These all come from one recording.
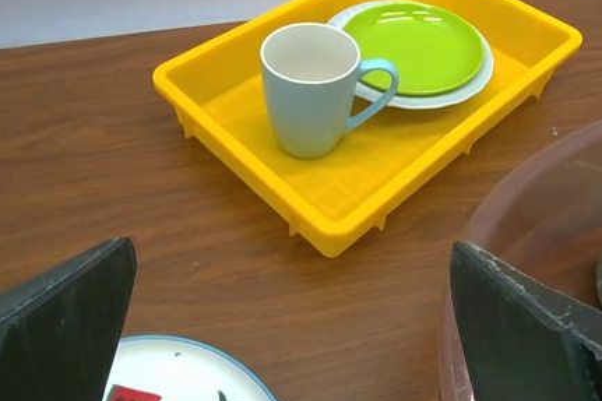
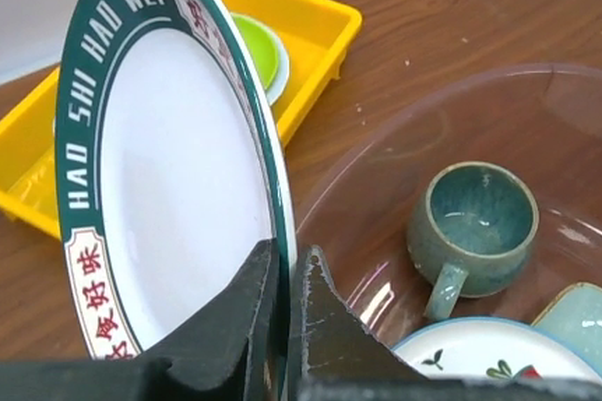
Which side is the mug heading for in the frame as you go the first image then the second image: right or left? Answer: Right.
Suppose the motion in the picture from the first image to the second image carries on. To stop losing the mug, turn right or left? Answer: Right.
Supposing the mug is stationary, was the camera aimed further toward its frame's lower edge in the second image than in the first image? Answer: No.
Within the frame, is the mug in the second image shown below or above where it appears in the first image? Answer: Below.
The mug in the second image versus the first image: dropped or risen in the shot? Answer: Dropped.
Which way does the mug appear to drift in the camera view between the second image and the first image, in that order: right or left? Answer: Left.
